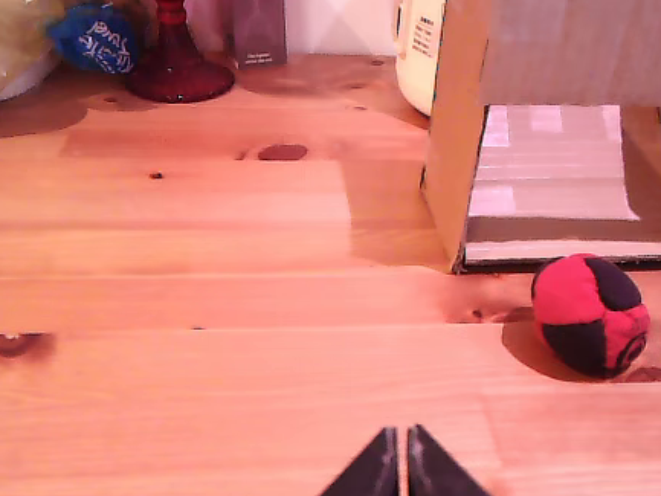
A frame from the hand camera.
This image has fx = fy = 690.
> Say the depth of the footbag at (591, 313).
Approximately 32.0 cm.
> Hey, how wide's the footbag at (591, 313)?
Best guess: 6.1 cm.
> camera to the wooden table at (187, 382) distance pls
That's 32.0 cm.
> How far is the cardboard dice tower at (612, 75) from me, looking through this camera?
The cardboard dice tower at (612, 75) sits about 33.0 cm away.
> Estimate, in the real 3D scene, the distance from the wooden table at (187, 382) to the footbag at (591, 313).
I get 19.0 cm.
